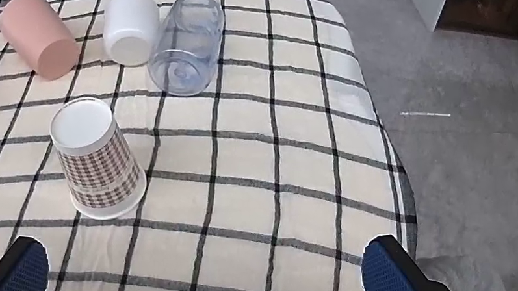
If a bug swapped left and right in a detector, which object would it wrongly call the right one, the pink cup at pixel column 30, row 23 or the white cup at pixel column 132, row 15?
(a) the pink cup
(b) the white cup
a
Reading this photo right to left, which comes first, the pink cup at pixel column 30, row 23 or the white cup at pixel column 132, row 15?
(a) the pink cup
(b) the white cup
b
For the slowest grab of the houndstooth paper cup at pixel column 106, row 182, should the gripper parked at the left or right edge of the picture be used?
(a) right
(b) left
a
